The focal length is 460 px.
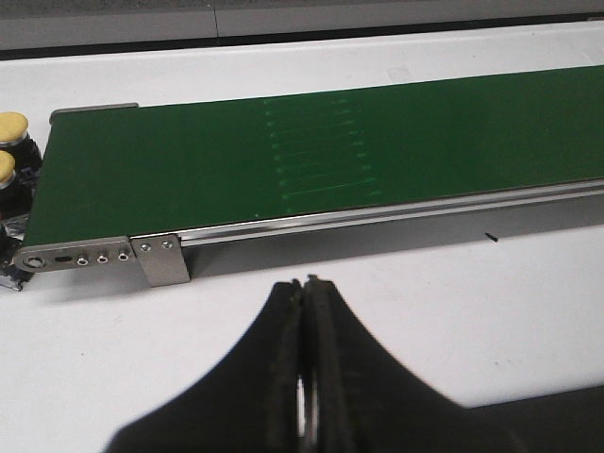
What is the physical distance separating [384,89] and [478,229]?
0.540ft

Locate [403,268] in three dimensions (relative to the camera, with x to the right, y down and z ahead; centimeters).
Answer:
(9.0, 5.6, 41.4)

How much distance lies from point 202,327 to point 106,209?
0.393 feet

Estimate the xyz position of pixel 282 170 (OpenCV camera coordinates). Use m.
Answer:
(-0.017, -0.030, 0.391)

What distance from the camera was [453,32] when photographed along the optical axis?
659 millimetres

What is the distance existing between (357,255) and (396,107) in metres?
0.148

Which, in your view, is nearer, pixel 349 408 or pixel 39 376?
pixel 349 408

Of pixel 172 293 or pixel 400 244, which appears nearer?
pixel 172 293

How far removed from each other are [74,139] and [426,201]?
306mm

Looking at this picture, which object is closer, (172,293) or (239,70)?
(172,293)

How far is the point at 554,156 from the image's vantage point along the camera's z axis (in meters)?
0.408

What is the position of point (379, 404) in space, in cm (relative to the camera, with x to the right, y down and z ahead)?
(1.1, 2.8, 6.6)

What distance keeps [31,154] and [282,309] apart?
42.2 centimetres

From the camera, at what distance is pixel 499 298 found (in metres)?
0.397

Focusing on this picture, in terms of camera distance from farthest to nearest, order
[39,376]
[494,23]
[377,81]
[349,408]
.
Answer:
[494,23], [377,81], [39,376], [349,408]

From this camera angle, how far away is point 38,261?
339 mm

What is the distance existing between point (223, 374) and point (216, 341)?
30.9cm

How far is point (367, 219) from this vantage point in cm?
37.7

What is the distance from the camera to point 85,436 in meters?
0.323

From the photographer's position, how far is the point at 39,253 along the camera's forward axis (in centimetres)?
33.4

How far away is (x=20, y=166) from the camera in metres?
0.434

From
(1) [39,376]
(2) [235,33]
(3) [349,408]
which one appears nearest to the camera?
(3) [349,408]

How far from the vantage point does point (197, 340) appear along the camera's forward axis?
368 millimetres
